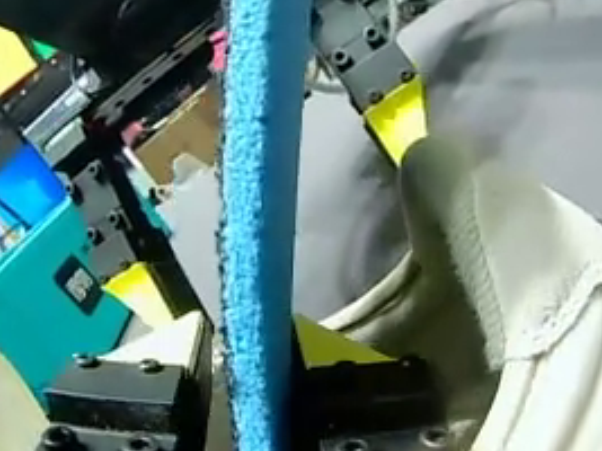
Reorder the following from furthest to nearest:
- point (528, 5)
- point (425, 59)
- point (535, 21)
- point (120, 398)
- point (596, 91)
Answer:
point (425, 59)
point (528, 5)
point (535, 21)
point (596, 91)
point (120, 398)

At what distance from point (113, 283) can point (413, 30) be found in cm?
75.9

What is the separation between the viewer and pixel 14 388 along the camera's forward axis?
0.109m

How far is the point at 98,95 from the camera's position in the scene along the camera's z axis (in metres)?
0.169

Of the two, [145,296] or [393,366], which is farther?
[145,296]

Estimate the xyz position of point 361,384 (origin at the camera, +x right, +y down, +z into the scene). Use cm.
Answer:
(1.1, 2.9, 8.3)

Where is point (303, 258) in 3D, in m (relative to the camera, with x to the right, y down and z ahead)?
(0.002, 0.026, 0.375)

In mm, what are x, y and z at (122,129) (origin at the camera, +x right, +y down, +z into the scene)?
(-70, -36, 175)

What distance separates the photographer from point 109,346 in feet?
1.473

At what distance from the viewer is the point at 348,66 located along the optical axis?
14.0 centimetres

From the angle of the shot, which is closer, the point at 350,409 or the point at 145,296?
the point at 350,409

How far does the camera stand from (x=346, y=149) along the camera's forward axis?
0.514m

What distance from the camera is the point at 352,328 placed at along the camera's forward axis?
0.431 ft

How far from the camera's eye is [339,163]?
1.625 ft

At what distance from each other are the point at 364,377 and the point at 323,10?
0.368 ft

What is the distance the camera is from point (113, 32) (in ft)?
0.491

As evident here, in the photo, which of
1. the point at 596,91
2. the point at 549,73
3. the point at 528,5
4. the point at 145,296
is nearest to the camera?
the point at 145,296

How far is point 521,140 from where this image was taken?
0.960 feet

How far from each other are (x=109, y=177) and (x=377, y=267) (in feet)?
0.608

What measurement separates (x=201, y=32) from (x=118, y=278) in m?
0.094

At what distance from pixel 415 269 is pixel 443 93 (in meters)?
0.382

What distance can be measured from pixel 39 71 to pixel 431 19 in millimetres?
6137

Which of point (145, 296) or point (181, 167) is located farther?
point (181, 167)
